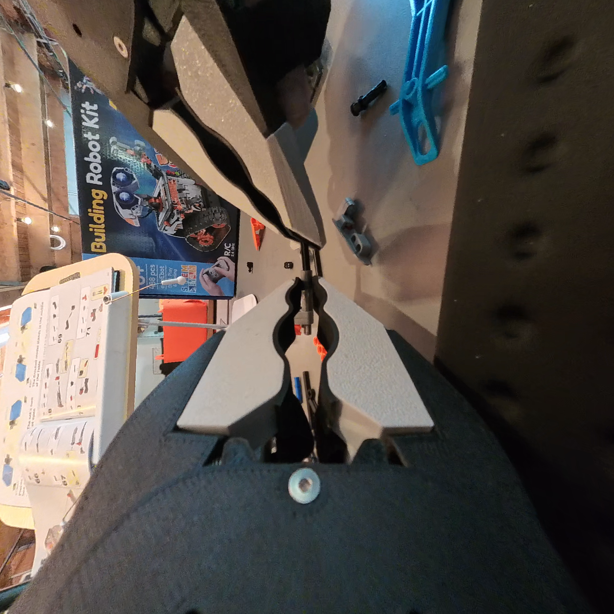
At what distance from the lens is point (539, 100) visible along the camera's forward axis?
0.218ft

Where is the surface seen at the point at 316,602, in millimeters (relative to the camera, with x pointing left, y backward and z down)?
(-1, -37, 42)

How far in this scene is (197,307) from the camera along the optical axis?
1746 mm

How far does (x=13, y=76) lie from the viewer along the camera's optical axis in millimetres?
4177

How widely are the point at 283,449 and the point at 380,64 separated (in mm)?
215

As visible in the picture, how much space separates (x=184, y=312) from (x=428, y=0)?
71.55 inches

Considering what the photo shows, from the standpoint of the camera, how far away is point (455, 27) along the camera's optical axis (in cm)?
10.7

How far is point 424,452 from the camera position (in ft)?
0.191

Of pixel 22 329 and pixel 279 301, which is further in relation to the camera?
pixel 22 329

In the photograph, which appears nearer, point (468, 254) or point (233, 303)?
point (468, 254)

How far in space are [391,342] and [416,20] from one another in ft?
0.454

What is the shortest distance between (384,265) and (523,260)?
3.02 inches

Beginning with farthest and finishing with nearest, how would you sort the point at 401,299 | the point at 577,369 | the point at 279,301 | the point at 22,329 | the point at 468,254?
the point at 22,329 > the point at 401,299 > the point at 279,301 > the point at 468,254 > the point at 577,369

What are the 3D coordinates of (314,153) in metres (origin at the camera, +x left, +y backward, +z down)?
(-0.006, -0.216, -0.129)

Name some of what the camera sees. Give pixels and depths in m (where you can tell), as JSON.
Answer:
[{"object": "grey connector", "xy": [305, 307]}, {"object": "kit box", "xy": [149, 199], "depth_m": 0.397}]

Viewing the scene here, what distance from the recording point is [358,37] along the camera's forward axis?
16.4cm

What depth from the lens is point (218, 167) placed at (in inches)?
5.07

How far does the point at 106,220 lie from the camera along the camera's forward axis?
383mm
